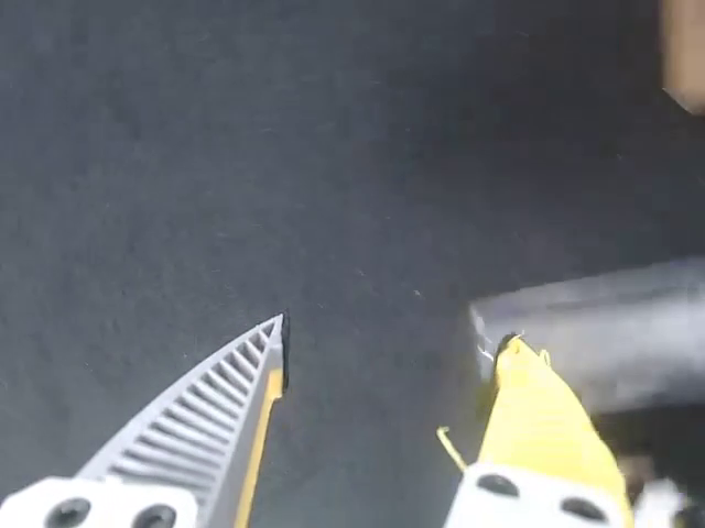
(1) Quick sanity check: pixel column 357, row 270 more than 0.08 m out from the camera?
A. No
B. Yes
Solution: B. Yes
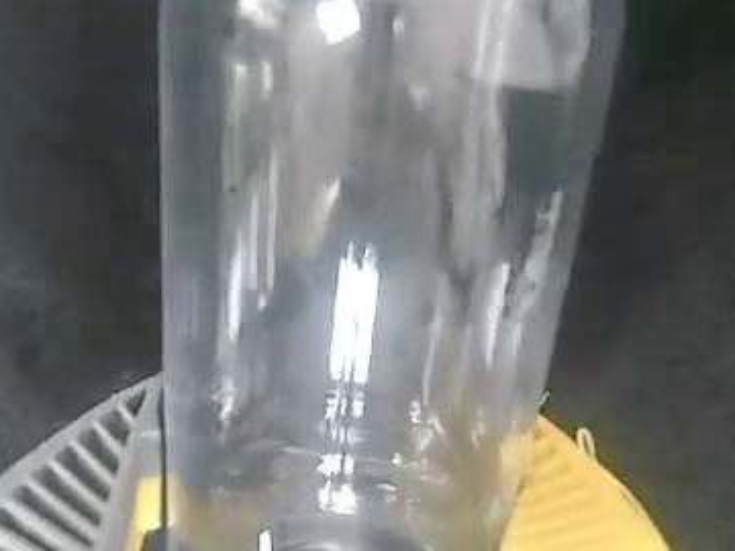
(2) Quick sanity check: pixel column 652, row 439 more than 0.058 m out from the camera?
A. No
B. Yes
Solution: B. Yes
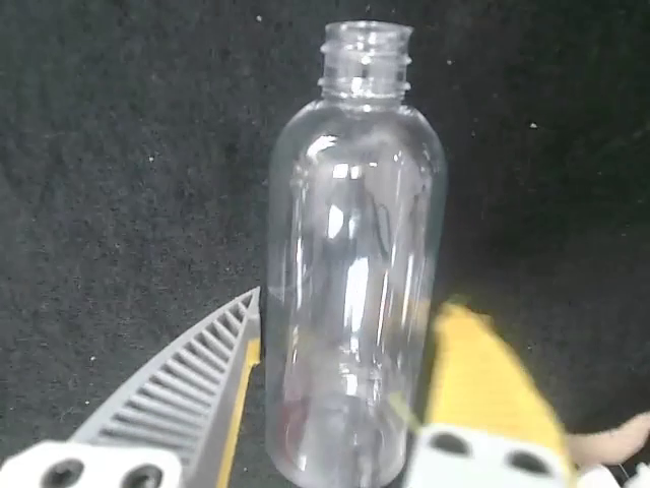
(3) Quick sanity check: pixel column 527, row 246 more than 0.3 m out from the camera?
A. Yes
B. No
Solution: B. No
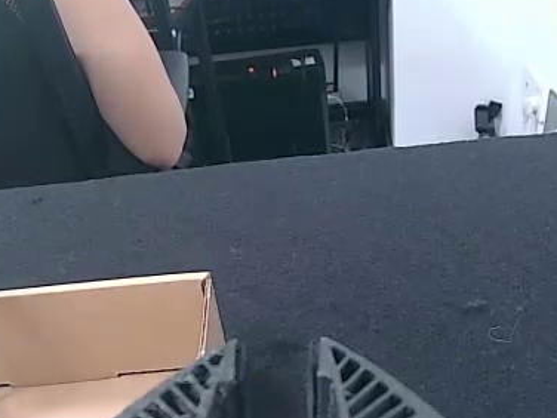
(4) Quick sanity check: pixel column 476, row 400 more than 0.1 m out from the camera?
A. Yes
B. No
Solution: A. Yes
